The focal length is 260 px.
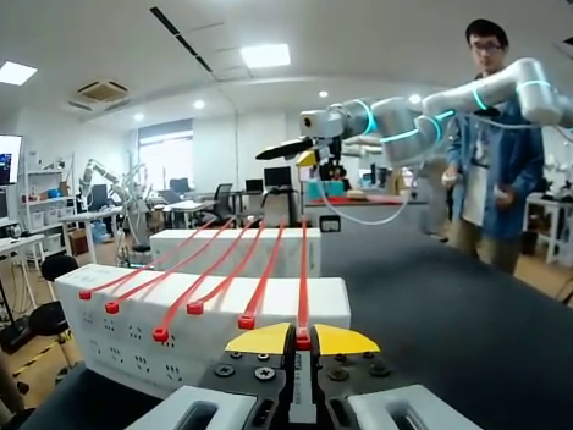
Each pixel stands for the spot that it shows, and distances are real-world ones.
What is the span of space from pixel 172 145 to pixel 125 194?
11.599 feet

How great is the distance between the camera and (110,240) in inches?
170.59

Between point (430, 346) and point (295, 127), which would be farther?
point (295, 127)

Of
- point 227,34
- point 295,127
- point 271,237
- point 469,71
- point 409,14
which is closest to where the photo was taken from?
point 271,237

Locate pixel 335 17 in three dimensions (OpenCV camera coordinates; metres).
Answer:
(0.455, -2.024, 2.049)

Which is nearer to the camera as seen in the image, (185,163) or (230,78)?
(230,78)

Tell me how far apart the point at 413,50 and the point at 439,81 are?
124.0 centimetres

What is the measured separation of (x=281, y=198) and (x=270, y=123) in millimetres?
1633

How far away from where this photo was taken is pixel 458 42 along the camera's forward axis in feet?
6.760

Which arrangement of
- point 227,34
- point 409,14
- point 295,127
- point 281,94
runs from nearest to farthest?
point 409,14 < point 227,34 < point 281,94 < point 295,127

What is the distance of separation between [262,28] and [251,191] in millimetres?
3007

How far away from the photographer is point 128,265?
8.002 feet

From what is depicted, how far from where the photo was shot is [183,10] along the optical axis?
1709 millimetres

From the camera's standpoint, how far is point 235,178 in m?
5.480

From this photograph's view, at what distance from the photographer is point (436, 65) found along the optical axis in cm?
283.6

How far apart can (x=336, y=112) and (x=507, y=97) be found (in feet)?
1.843

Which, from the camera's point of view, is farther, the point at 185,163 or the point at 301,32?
the point at 185,163

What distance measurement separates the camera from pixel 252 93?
4.158 m

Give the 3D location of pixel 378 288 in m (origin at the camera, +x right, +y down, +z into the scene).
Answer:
(0.158, 0.130, 0.418)

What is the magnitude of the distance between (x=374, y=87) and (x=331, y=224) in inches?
126.07

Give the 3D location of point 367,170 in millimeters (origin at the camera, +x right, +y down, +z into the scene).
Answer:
(1730, -967, 5343)

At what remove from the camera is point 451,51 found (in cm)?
234.6

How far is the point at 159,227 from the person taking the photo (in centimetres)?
463.2
